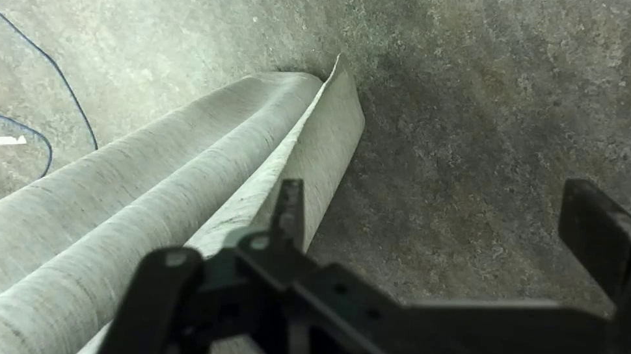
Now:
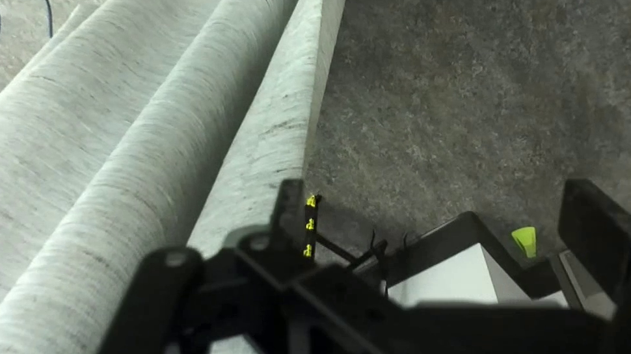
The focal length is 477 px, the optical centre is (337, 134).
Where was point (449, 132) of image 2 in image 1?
hidden
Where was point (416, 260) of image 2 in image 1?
out of view
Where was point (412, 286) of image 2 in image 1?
out of view
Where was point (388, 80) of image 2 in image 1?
[405, 253]
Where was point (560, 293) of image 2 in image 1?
out of view
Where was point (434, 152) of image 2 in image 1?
hidden
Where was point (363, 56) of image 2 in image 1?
[381, 226]
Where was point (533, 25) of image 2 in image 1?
[552, 210]
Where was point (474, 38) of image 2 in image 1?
[493, 218]
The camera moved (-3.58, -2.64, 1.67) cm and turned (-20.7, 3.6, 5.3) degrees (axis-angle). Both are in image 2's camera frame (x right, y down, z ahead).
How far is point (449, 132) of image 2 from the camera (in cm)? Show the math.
Same point in image 1: hidden, so can't triangulate
Estimated depth ≈ 160.2 cm
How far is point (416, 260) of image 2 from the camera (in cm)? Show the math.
Same point in image 1: out of view, so can't triangulate
Estimated depth ≈ 182.1 cm
